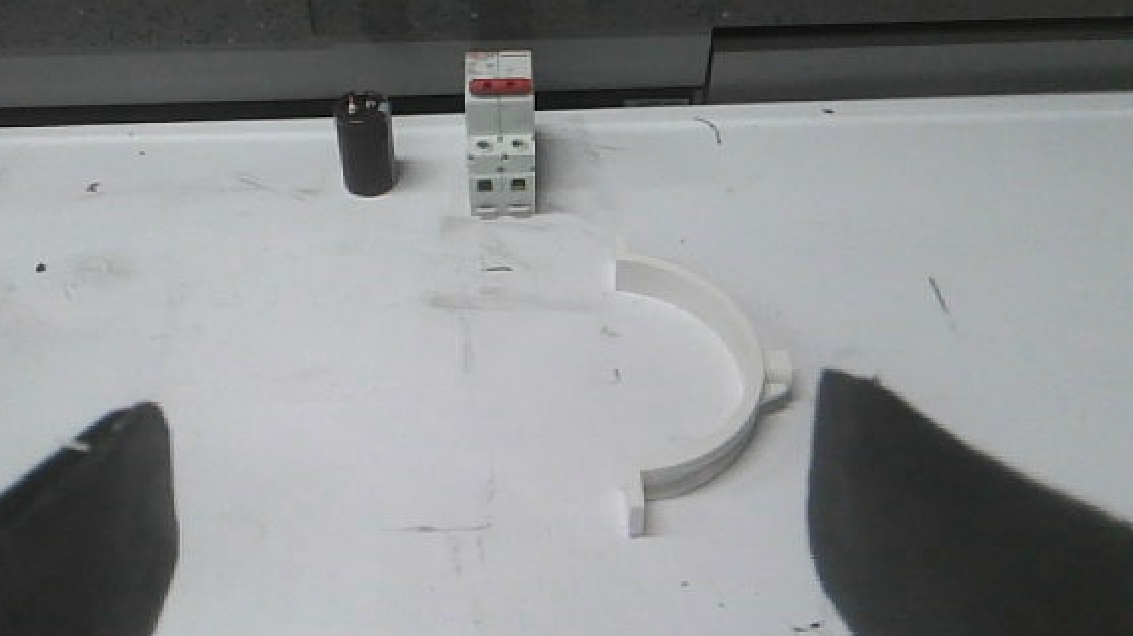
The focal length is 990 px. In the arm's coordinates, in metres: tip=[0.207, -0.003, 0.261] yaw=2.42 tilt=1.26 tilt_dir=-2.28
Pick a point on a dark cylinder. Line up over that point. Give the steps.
Dark cylinder: at (362, 114)
Going straight down, the gripper lands: below the image
Error right in the image ~ -0.076 m
Error up in the image ~ 0.357 m
Image right, in the arm's axes = (cos(yaw), sin(yaw)) = (cos(2.42), sin(2.42)) = (-0.751, 0.661)
Image up, in the arm's axes = (-sin(yaw), cos(yaw)) = (-0.661, -0.751)
Move = error right * image right + error up * image up = -0.076 * (-0.751, 0.661) + 0.357 * (-0.661, -0.751) = (-0.179, -0.318) m
New position = tip + move = (0.207, -0.003) + (-0.179, -0.318) = (0.028, -0.321) m
Distance to move = sqrt((-0.179)**2 + (-0.318)**2) = 0.365 m
Already lined up (within 0.02 m)? 0.365 >= 0.02, so no
